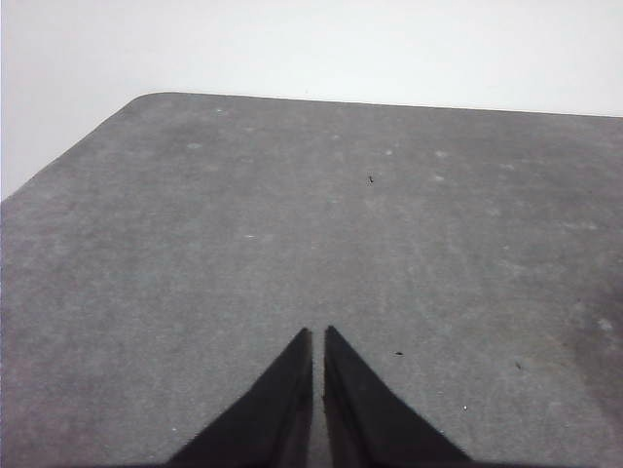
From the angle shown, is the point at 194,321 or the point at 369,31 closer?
the point at 194,321

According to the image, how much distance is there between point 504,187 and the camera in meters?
0.480

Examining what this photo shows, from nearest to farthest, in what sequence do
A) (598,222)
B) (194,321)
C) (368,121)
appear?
(194,321)
(598,222)
(368,121)

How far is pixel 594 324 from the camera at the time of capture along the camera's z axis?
0.305m

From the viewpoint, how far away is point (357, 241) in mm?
377

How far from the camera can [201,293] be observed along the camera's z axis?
0.310 meters

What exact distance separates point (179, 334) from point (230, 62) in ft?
1.710

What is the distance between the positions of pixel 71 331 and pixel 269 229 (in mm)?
168

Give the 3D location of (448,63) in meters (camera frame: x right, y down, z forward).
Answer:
(0.199, -0.263, 0.684)

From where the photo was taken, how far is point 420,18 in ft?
2.123

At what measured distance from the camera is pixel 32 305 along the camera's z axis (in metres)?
0.293

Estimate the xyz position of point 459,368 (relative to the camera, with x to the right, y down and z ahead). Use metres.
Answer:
(0.085, 0.080, 0.267)

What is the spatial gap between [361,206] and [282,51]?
14.24 inches

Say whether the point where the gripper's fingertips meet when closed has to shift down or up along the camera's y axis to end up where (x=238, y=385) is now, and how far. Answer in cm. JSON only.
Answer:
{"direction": "down", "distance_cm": 5.5}

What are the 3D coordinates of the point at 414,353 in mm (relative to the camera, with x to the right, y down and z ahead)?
(59, 74, 275)

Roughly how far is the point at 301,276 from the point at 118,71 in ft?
1.759

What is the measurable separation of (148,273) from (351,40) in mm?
496

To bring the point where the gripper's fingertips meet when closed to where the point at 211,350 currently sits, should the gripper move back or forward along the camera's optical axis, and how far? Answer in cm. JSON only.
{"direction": "forward", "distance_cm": 14.5}

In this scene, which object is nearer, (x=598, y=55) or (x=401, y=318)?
(x=401, y=318)

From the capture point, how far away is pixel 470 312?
0.309 meters

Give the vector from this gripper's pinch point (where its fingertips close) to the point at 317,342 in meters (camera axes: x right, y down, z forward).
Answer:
(-0.002, 0.038, 0.155)

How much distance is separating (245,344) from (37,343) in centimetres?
12.4

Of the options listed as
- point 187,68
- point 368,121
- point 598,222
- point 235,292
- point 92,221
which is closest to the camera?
point 235,292

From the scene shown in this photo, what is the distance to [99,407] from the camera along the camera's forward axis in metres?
0.233

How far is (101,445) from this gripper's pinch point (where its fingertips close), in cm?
15.8

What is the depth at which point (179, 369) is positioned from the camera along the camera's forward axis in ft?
0.838
